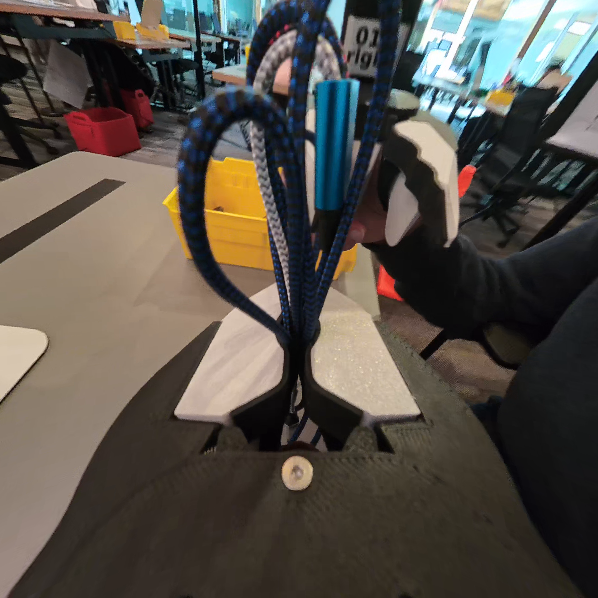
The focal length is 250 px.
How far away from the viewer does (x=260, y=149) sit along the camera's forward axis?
0.212 ft

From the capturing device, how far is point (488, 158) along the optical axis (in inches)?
84.54

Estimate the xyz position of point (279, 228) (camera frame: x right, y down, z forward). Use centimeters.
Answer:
(-0.6, -2.0, 7.3)

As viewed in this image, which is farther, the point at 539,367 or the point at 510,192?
the point at 510,192

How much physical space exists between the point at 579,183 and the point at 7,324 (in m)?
4.88

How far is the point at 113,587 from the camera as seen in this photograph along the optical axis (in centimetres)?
3.7

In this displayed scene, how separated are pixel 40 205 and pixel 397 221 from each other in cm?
63.9

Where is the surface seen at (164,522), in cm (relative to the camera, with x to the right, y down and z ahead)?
(-2.3, 3.8, 4.3)

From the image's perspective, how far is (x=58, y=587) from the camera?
0.04m

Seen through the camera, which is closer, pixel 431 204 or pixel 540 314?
pixel 431 204

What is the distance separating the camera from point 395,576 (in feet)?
0.12

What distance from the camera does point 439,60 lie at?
4.96m

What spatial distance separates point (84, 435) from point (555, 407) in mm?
442

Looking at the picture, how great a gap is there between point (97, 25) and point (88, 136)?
0.77 metres

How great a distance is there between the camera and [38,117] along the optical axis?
94.34 inches

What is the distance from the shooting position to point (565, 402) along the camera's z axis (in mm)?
228

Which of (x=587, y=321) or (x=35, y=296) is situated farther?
(x=35, y=296)

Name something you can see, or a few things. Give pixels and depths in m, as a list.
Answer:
- yellow bin [233,220]: 0.359 m
- blue metal connector sleeve [334,145]: 0.065 m
